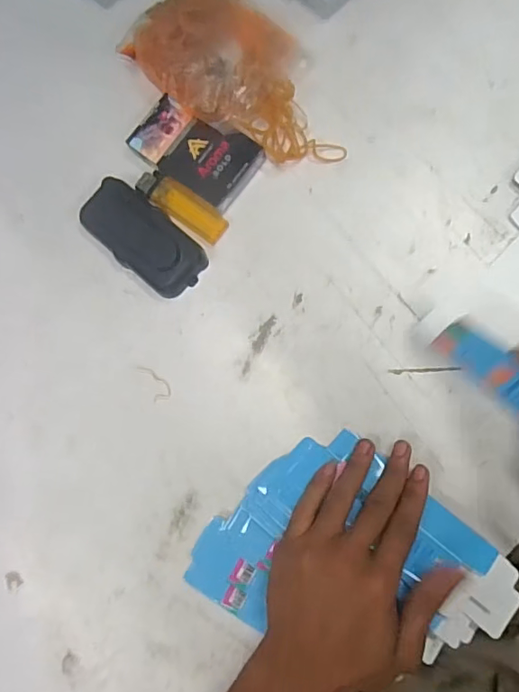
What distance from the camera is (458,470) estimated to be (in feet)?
1.227

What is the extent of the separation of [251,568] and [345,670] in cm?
9.1

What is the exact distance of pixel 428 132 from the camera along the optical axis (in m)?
0.409

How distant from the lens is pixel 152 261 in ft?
1.293

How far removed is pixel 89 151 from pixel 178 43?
0.113 metres

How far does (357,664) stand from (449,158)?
0.362 meters

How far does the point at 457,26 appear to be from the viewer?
0.417 metres

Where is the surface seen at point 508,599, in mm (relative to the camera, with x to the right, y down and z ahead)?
(161, 164, 334)

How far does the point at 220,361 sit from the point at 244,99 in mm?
204

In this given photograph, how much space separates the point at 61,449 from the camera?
40.6 centimetres

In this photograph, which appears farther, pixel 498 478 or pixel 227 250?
pixel 227 250

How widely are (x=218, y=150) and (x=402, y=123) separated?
0.148 metres

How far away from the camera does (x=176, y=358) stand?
1.341ft

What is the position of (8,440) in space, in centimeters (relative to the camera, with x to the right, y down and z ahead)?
(-20.0, 7.5, 41.2)

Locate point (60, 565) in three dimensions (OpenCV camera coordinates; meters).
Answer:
(-0.153, 0.169, 0.397)

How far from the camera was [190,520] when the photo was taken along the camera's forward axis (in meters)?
0.392

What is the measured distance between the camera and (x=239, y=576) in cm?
37.1

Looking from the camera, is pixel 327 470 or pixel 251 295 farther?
pixel 251 295

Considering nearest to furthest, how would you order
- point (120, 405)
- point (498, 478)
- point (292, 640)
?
point (292, 640) → point (498, 478) → point (120, 405)

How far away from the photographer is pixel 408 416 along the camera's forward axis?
383mm

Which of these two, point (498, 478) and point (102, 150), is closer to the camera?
point (498, 478)

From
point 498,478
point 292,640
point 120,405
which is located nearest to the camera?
point 292,640

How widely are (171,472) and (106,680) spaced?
0.156m
